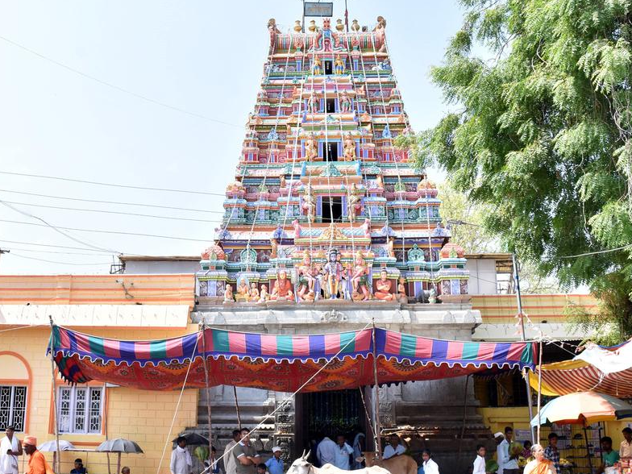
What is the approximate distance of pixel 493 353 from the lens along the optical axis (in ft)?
40.2

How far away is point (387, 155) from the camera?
73.0 ft

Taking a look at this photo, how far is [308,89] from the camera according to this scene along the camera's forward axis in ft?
76.0

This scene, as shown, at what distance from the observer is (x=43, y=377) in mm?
17463

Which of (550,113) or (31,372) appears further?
(31,372)

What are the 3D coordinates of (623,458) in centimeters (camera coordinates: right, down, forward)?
(518, 373, 1259)

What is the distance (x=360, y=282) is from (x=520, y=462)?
21.4 ft

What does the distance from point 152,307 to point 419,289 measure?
7263 mm

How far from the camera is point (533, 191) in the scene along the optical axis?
511 inches

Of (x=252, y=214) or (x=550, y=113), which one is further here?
(x=252, y=214)

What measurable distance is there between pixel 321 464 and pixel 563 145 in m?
8.02

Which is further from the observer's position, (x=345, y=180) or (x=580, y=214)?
(x=345, y=180)

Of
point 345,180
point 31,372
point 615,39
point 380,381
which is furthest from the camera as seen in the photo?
point 345,180

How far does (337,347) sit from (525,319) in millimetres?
8975

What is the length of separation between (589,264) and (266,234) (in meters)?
10.1

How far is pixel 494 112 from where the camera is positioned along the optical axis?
1345cm

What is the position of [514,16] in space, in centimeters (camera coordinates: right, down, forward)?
(368, -410, 1342)

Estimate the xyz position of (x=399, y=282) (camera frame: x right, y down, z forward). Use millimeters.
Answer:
(2245, 1227, 19614)

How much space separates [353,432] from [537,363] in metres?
6.76

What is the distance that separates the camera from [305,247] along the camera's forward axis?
1998cm

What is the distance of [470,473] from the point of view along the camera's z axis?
16020mm

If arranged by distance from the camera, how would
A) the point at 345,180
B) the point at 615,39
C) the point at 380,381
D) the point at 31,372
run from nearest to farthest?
the point at 615,39, the point at 380,381, the point at 31,372, the point at 345,180

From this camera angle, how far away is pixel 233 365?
521 inches
